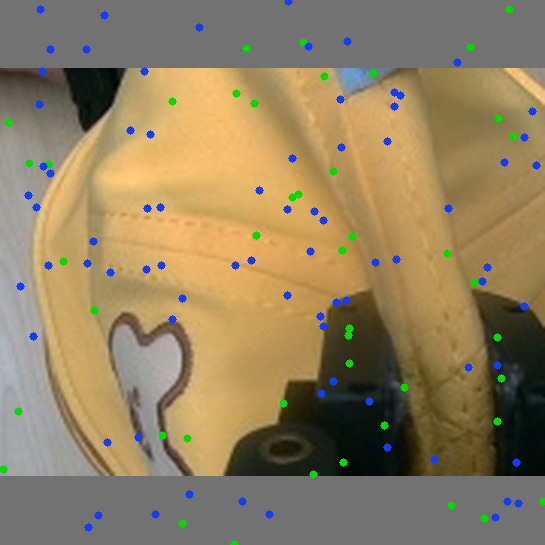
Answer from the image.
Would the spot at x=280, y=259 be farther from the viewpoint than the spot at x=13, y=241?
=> No
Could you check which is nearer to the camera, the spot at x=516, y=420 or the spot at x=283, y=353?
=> spot at x=516, y=420
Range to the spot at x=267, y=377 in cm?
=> 12.1
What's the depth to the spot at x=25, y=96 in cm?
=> 46.8
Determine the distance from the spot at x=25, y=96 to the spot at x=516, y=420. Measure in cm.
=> 45.6
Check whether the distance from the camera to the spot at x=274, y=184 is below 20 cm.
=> Yes
